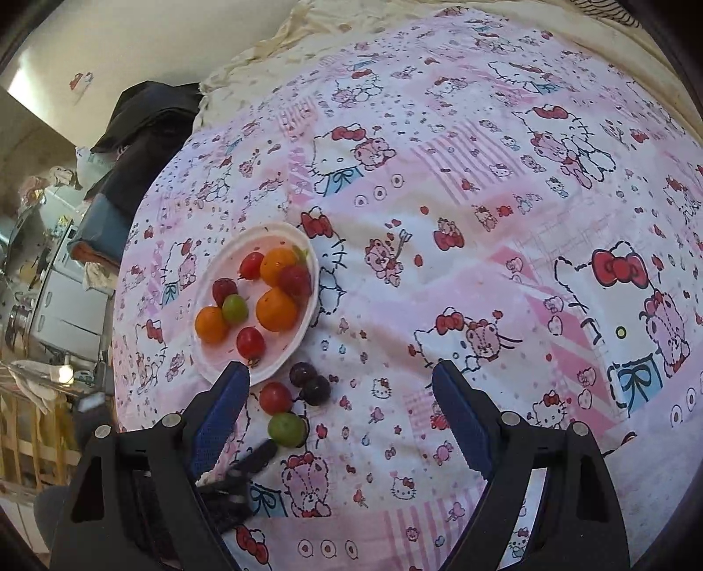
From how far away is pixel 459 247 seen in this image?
0.696 ft

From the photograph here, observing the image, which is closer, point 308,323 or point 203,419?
point 203,419

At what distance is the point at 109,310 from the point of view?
1933 millimetres

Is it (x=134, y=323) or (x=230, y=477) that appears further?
(x=134, y=323)

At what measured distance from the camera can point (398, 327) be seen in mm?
201

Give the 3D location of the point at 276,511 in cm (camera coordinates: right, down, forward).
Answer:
(-5.7, 19.4, 17.6)

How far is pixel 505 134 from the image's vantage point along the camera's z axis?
21.0 cm

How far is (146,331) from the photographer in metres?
0.369

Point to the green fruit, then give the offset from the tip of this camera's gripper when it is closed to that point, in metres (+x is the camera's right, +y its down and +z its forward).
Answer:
(287, 429), offset (-0.046, 0.079, 0.074)

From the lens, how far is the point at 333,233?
0.279 metres

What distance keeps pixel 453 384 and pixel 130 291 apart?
1.846 ft

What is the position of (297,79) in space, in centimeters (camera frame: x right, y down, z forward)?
(-11.6, -57.1, 55.7)

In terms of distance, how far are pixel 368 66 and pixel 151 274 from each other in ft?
1.910

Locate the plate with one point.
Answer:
(288, 342)

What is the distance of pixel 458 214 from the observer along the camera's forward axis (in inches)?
8.44

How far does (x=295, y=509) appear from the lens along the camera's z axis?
17.4 cm

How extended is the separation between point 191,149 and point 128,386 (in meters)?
0.631

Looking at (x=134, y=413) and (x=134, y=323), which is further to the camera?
(x=134, y=323)

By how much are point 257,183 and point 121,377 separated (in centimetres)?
44.5
